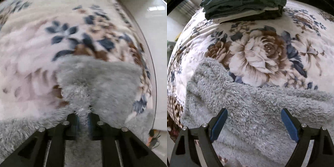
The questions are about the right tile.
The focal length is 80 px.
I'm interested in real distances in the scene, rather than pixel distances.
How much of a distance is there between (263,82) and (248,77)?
0.137 feet

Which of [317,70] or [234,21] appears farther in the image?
[234,21]

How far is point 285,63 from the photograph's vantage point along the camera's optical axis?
194mm

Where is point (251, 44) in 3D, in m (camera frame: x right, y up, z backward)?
(0.001, 0.121, -0.226)

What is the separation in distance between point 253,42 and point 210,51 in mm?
168

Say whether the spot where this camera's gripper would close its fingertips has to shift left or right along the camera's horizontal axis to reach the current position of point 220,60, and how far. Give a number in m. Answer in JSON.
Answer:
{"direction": "left", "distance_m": 0.105}

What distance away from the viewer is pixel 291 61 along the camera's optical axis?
191 mm

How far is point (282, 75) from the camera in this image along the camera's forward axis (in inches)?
7.56

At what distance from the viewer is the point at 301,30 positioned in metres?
0.193

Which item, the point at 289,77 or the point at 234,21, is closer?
the point at 289,77

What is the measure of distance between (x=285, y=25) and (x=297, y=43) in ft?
0.298

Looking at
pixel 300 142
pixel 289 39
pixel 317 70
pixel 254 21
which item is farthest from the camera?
pixel 254 21

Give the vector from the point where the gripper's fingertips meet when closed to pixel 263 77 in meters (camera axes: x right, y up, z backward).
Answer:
(0.029, 0.055, -0.073)

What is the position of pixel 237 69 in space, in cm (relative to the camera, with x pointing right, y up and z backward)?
(-3.8, 4.1, -22.3)

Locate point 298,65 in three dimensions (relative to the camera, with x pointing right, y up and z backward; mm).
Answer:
(131, 52, -185)

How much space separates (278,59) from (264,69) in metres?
0.047

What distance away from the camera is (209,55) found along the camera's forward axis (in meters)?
0.261

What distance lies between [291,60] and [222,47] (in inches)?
9.00

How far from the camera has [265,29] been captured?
0.740 feet

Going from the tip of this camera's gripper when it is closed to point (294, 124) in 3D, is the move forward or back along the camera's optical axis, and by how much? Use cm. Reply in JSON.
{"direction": "back", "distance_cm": 6.0}

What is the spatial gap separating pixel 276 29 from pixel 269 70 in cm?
16.3

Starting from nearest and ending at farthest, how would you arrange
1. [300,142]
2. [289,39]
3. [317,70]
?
[300,142] < [317,70] < [289,39]

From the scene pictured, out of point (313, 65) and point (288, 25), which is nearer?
point (313, 65)

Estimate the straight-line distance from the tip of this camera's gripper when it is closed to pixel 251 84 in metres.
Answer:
0.087

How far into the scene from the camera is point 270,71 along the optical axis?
200 millimetres

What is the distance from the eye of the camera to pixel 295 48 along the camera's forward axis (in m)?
0.192

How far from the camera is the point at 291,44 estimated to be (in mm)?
197
